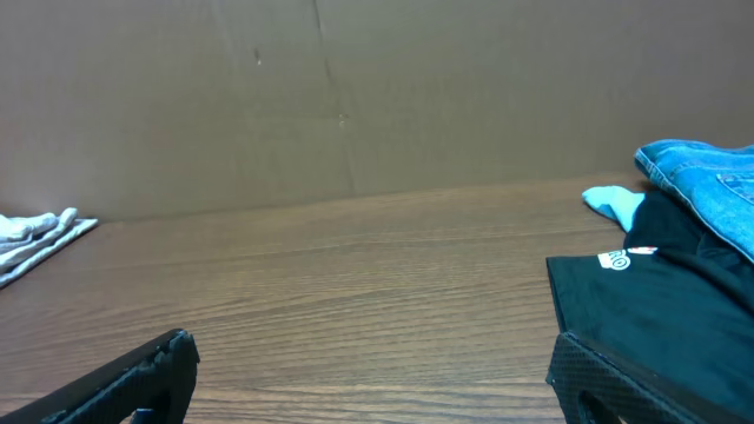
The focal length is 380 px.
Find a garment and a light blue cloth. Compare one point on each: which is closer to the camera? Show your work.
Garment: at (702, 172), depth: about 39.5 cm
Light blue cloth: at (616, 201), depth: about 46.4 cm
Depths: 39.5 < 46.4
Closer to the camera: garment
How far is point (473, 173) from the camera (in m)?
0.610
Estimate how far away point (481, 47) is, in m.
0.525
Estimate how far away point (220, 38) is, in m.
0.550
